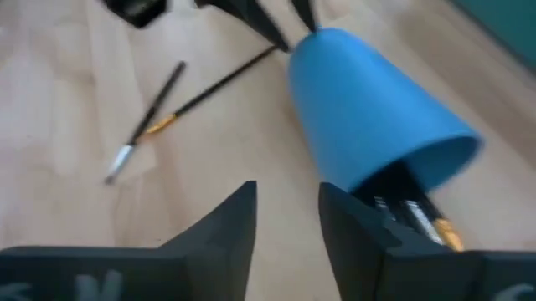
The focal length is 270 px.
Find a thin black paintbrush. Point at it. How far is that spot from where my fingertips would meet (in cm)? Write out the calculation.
Where the fingertips would meet: at (292, 198), depth ~ 10.9 cm
Thin black paintbrush: at (126, 151), depth ~ 24.5 cm
Ahead = object depth - fingertip depth = 24.5 - 10.9 = 13.6 cm
Right of the fingertips ~ -13.7 cm
Down from the fingertips ~ -1.9 cm
Straight-line distance = sqrt(ahead**2 + right**2 + down**2) = sqrt(13.6**2 + (-13.7)**2 + (-1.9)**2) = 19.4 cm
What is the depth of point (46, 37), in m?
0.348
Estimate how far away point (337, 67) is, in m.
0.159
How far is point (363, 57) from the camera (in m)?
0.160
